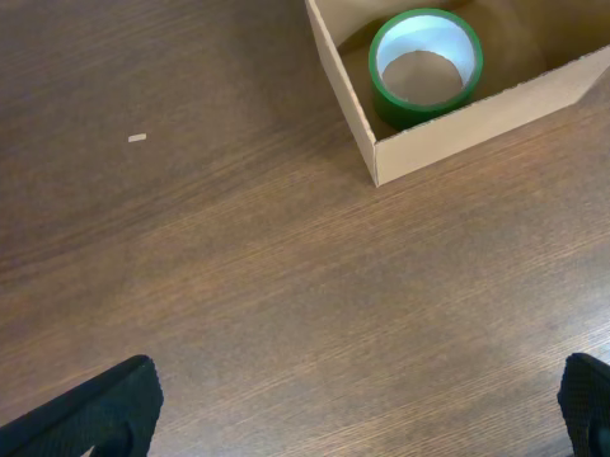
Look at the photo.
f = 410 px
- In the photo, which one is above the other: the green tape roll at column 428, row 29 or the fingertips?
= the green tape roll at column 428, row 29
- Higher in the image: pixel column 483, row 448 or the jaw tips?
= the jaw tips
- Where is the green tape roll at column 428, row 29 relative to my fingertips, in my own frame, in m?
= 0.052 right; 0.071 up; 0.314 forward
